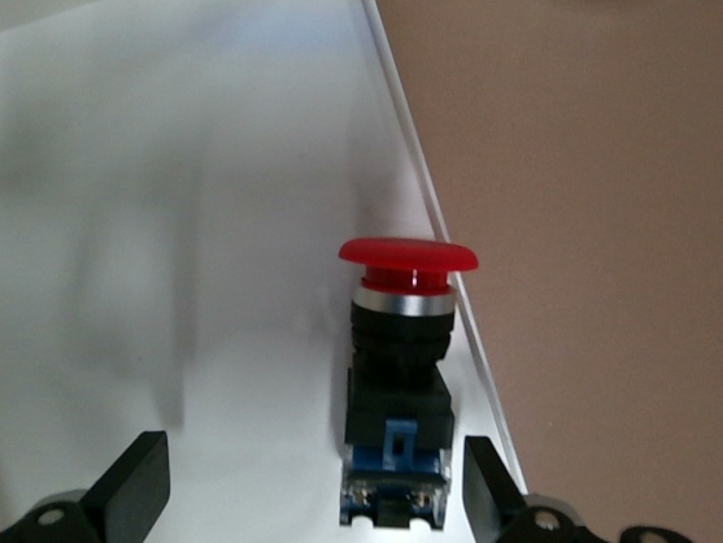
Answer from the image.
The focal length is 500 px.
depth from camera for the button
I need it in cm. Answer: About 13.8 cm.
